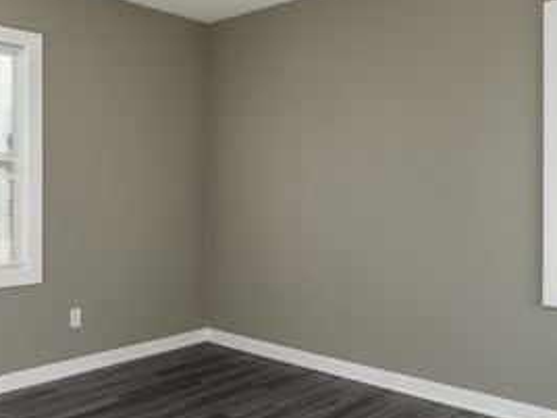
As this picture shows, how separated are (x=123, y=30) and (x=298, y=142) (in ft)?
5.04

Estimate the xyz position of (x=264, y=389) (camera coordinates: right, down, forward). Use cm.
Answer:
(-11, 116, 392)

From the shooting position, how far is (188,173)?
4914 mm

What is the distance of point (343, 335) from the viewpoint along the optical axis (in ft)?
14.0

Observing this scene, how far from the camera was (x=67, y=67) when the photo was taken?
3.98 m

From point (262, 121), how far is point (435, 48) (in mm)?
1445

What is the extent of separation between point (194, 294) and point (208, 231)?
0.53 metres

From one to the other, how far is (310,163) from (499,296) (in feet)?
5.14

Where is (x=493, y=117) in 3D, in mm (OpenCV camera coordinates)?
(1211, -528, 3592)

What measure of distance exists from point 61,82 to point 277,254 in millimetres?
2017

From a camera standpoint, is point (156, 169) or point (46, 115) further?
point (156, 169)

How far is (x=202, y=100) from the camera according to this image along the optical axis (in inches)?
197

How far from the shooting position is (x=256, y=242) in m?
4.77

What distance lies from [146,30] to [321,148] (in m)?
1.61

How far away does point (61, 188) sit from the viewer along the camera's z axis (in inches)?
157

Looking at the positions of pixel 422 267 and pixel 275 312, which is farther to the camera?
pixel 275 312

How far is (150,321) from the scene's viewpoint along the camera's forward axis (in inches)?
181

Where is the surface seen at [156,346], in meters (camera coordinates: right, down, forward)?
(-0.96, 1.06, 4.64)

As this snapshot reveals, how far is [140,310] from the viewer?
14.9 ft

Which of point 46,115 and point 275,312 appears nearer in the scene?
point 46,115

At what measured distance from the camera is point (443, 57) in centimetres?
377
